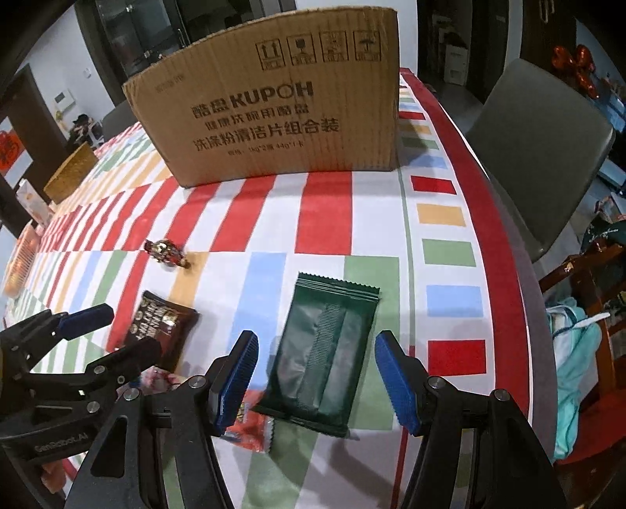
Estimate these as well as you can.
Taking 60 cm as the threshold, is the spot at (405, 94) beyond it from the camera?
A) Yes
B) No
B

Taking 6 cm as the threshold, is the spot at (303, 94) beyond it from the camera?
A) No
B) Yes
B

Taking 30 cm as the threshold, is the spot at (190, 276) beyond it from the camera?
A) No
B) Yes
A

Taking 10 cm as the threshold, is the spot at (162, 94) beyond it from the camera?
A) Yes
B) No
A

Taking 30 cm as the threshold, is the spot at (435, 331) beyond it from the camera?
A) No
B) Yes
A

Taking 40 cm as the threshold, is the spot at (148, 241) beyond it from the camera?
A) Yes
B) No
B

